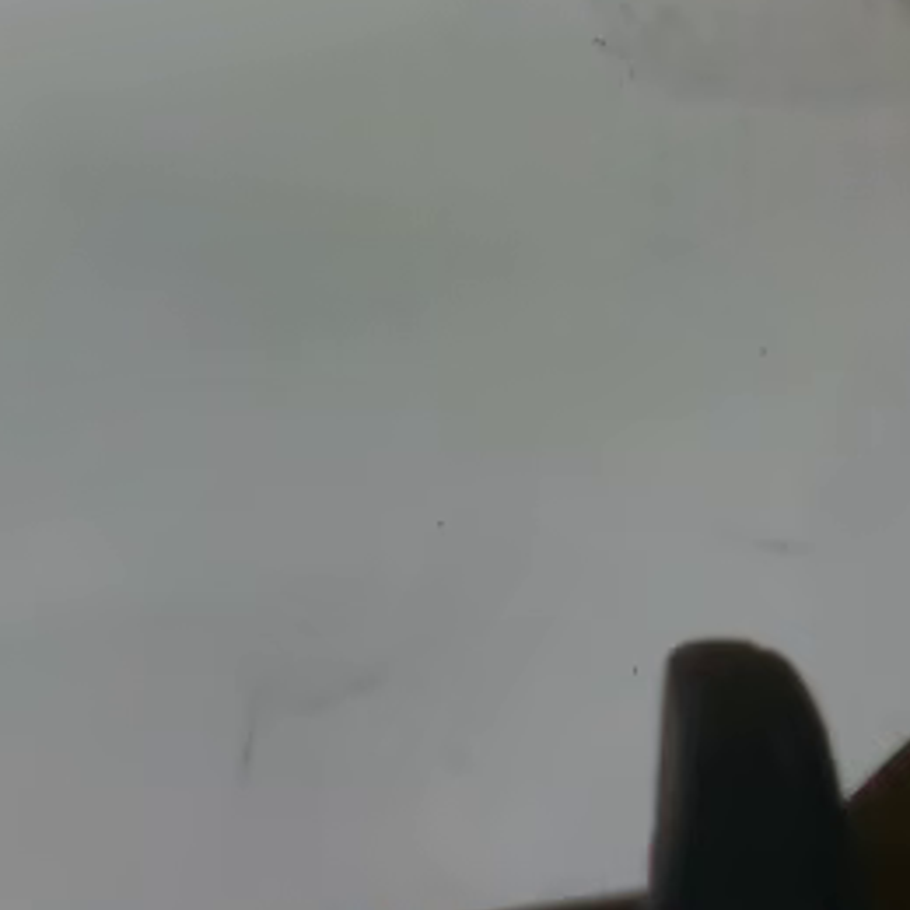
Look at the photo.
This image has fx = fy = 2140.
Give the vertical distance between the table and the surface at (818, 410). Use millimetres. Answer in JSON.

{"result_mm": 0}

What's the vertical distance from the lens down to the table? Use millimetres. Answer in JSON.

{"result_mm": 419}

